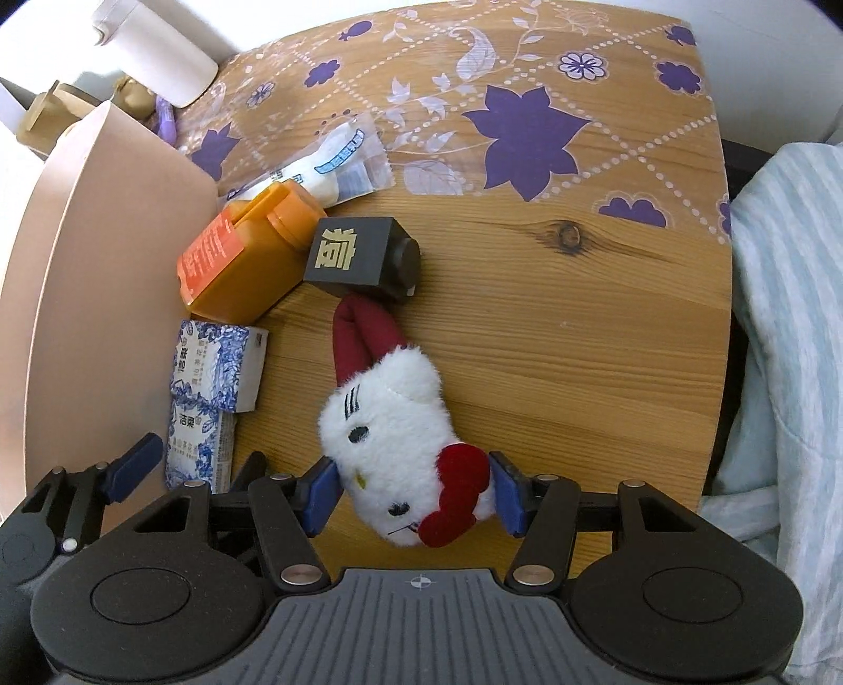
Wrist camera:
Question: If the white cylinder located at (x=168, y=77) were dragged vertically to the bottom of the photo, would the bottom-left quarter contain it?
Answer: yes

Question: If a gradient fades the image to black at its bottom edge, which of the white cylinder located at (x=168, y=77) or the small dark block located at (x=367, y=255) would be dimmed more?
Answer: the small dark block

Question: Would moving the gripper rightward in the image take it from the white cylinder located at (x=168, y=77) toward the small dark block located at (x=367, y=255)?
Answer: yes

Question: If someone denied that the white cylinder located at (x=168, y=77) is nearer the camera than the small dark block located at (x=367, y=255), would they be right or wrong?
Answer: right

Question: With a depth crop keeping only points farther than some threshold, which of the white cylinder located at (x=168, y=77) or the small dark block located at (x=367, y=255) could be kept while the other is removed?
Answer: the white cylinder

